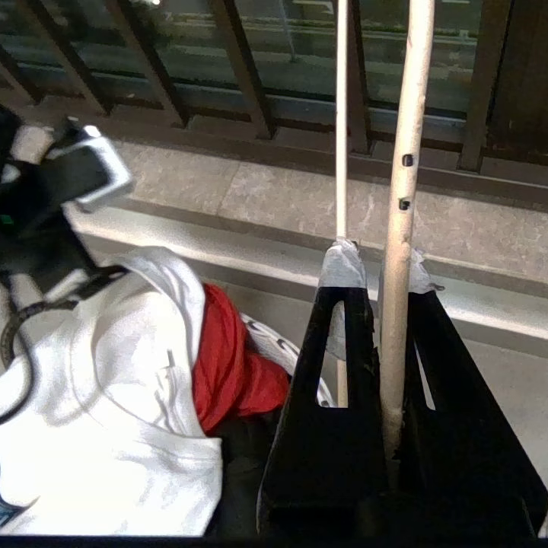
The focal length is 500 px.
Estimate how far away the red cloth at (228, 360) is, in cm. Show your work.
Physical size: about 12.8 cm
Edges: (205, 300), (249, 414)
Size in pixels = sqrt((249 - 205)^2 + (414 - 300)^2) = 122 px
Depth = focal length * physical size / size in pixels = 500 * 12.8 / 122 = 52.5 cm
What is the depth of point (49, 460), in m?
0.40
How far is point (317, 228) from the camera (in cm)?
62.9
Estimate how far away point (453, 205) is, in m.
0.61
